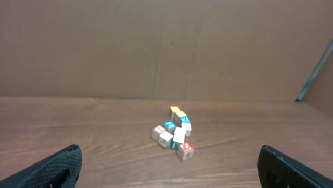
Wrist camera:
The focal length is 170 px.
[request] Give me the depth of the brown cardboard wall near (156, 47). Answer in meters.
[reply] ~0.621 m.
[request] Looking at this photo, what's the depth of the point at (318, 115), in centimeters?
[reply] ~81.7 cm.
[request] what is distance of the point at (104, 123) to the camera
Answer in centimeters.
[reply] ~52.4 cm.
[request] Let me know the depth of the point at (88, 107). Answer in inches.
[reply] ~22.8 in.
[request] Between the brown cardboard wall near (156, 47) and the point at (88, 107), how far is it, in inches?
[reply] ~12.6 in.
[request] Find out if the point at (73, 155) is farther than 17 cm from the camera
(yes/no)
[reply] No.
